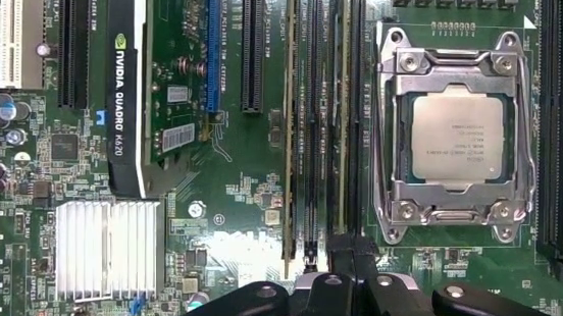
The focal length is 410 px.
1. Distance of the graphics card from the lens?
roughly 4.7 inches
2. Distance of the processor socket from the lens?
roughly 7.4 inches
3. Tell me if the processor socket would slide into a 3 inches opening without touching the sides.
yes
